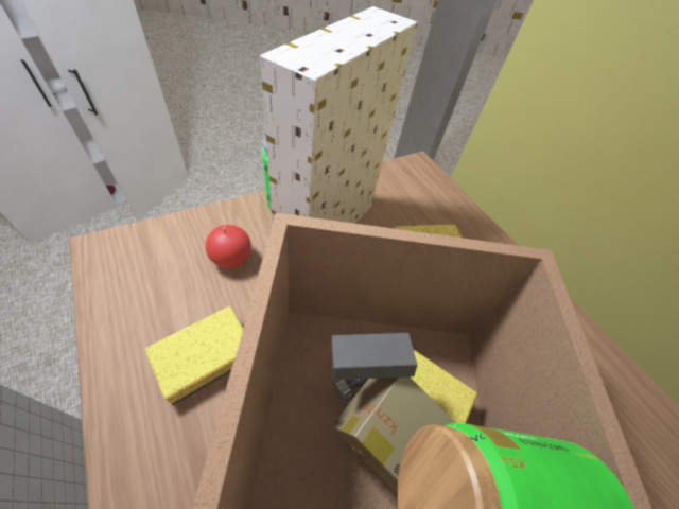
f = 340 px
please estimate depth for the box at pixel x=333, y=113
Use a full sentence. The distance between the lens and the box at pixel x=333, y=113 is 30.4 centimeters.
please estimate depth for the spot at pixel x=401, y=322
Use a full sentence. The distance between the lens and the spot at pixel x=401, y=322 is 43.0 centimeters.
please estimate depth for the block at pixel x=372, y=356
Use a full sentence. The distance between the lens and the block at pixel x=372, y=356 is 27.7 centimeters.
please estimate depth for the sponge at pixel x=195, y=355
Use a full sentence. The distance between the lens and the sponge at pixel x=195, y=355 is 36.2 centimeters.
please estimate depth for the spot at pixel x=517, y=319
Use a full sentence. The distance between the lens and the spot at pixel x=517, y=319 is 33.5 centimeters.
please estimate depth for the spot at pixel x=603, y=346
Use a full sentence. The distance between the lens and the spot at pixel x=603, y=346 is 45.5 centimeters.
